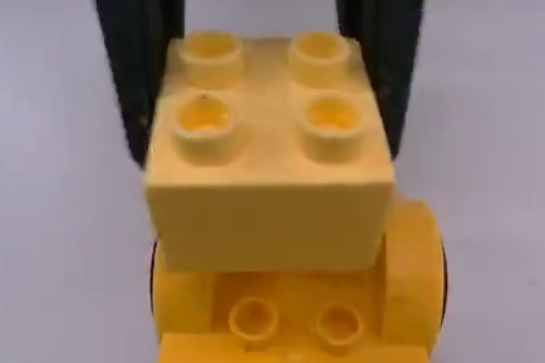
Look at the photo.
Q: Guess how far the paler yellow block seen at [269, 170] is from the lens.
(1) 1.3 inches
(2) 2.5 inches
(3) 4.8 inches
(4) 9.1 inches
A: 2
Q: Teleop here, how wide is the paler yellow block seen at [269, 170] so I can set the jaws?
(1) 1.9 inches
(2) 1.2 inches
A: 2
